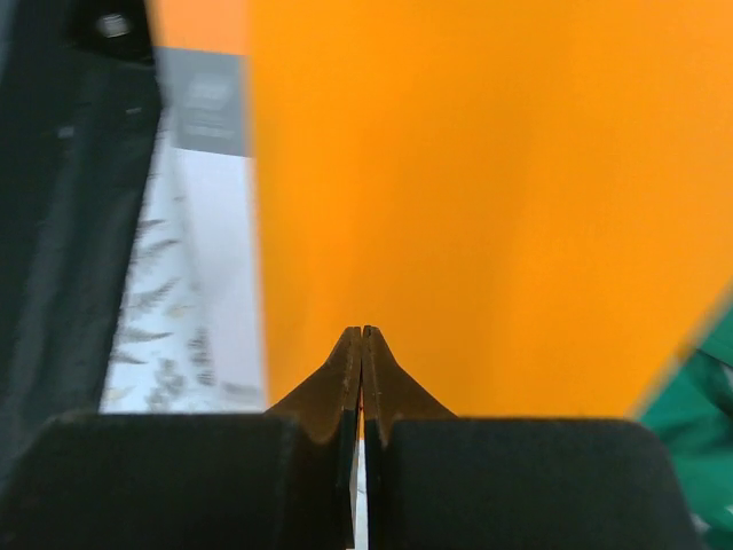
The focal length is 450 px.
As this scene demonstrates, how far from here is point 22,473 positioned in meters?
0.032

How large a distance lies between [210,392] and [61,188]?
7.65 inches

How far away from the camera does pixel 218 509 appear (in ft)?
0.098

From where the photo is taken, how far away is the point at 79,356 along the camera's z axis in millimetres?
328

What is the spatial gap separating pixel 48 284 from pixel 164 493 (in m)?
0.374

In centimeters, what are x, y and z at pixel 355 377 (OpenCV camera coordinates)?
(-0.2, 2.1, 9.9)

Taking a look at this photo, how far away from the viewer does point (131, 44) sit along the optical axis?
367mm

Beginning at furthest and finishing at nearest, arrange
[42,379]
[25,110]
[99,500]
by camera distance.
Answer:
1. [25,110]
2. [42,379]
3. [99,500]

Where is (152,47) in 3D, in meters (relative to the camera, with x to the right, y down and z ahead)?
(-0.178, -0.193, 0.370)

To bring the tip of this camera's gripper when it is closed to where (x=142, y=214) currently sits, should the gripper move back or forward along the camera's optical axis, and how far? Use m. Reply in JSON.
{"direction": "forward", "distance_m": 0.203}

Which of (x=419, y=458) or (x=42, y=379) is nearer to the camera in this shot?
(x=419, y=458)

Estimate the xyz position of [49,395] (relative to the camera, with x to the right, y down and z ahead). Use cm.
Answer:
(-22.8, 8.3, 32.0)

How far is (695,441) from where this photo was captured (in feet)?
1.160

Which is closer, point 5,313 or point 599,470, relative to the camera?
point 599,470

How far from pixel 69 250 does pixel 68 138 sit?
0.090m

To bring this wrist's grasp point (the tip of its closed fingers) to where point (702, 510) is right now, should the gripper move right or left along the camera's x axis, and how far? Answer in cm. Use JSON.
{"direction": "right", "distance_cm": 25.1}

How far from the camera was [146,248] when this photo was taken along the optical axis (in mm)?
349

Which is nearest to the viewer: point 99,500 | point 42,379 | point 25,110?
point 99,500

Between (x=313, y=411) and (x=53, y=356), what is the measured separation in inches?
13.01

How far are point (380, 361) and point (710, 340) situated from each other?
1.340ft

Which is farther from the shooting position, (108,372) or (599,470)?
(108,372)

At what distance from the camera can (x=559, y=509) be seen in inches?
1.17

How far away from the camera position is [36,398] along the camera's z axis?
12.52 inches

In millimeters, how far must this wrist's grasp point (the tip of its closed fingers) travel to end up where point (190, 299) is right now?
242

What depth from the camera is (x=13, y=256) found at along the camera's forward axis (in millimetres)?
329

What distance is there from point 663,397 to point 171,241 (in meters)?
0.428

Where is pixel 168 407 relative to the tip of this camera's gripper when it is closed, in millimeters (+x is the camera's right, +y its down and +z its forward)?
(-147, 76, 185)
